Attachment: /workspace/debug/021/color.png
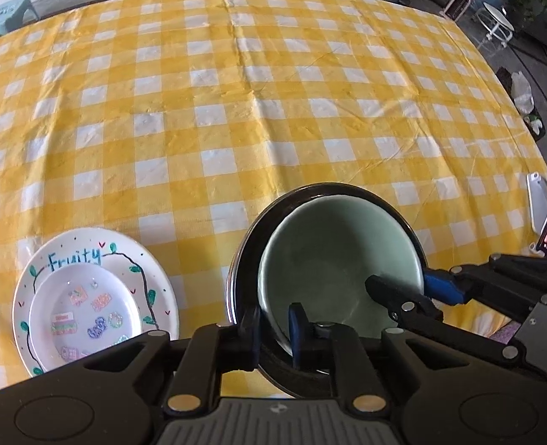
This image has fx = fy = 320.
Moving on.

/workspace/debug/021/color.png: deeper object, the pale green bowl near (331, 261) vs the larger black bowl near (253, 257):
The pale green bowl
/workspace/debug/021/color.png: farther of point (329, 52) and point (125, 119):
Point (329, 52)
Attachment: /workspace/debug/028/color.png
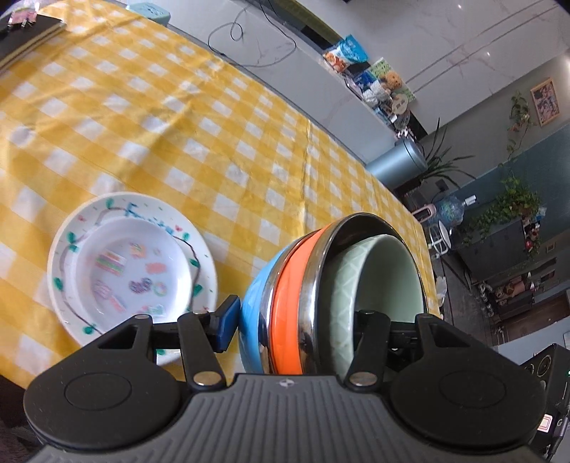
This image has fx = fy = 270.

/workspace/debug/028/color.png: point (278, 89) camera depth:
139.1 cm
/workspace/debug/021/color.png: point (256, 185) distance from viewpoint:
28.3 cm
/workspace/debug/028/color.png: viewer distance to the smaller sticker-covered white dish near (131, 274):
18.2 cm
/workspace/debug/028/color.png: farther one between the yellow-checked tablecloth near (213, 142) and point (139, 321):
The yellow-checked tablecloth near (213, 142)
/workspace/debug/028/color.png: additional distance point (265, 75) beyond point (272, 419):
127.0 cm
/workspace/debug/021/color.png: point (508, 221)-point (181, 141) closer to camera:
Point (181, 141)
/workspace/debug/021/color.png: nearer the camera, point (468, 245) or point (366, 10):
Point (468, 245)
